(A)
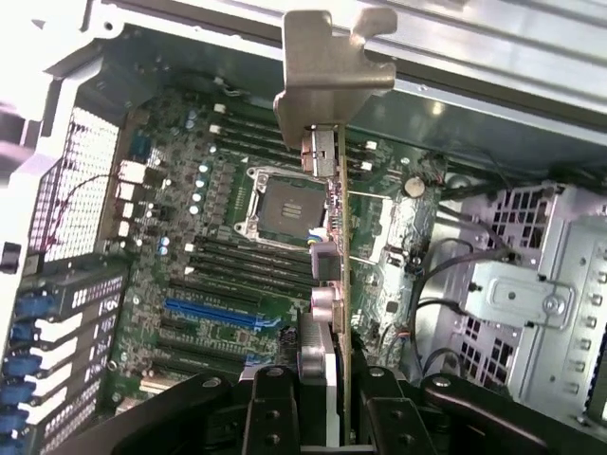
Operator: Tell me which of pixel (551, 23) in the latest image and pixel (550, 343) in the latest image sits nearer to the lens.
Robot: Should be pixel (550, 343) in the latest image.
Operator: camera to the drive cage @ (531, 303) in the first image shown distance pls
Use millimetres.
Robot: It's roughly 299 mm from the lens.
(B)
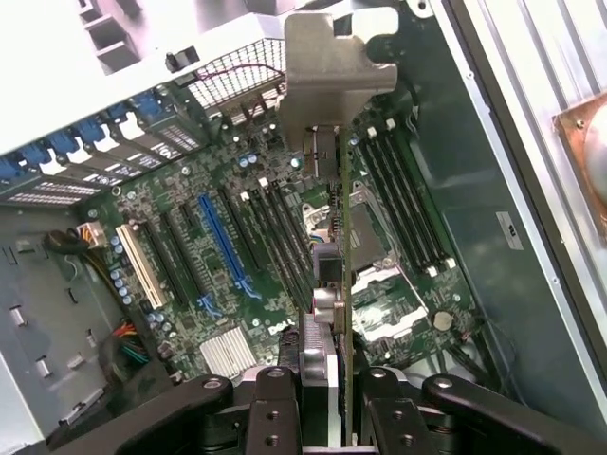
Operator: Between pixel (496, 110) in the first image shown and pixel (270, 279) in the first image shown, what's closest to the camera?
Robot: It's pixel (496, 110) in the first image shown.
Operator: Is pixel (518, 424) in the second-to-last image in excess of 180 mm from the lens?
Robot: No
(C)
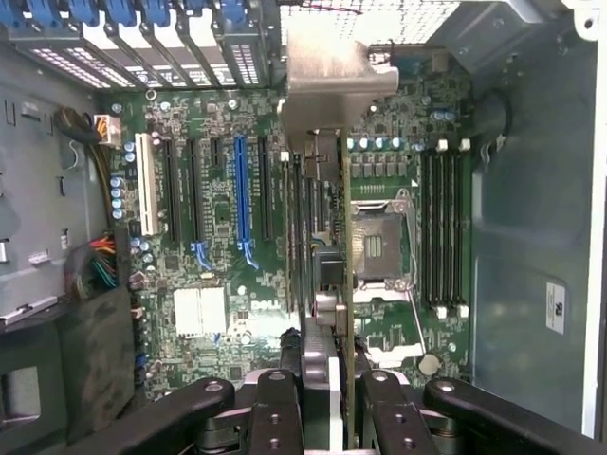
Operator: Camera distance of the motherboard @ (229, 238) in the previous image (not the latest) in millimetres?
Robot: The depth is 366 mm.
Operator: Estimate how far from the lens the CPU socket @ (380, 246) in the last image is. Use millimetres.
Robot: About 336 mm.
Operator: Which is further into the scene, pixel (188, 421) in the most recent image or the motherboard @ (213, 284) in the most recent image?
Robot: The motherboard @ (213, 284) in the most recent image.
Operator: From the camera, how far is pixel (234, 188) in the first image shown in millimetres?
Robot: I'd say 364 mm.
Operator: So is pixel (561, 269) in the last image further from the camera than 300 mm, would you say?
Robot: No
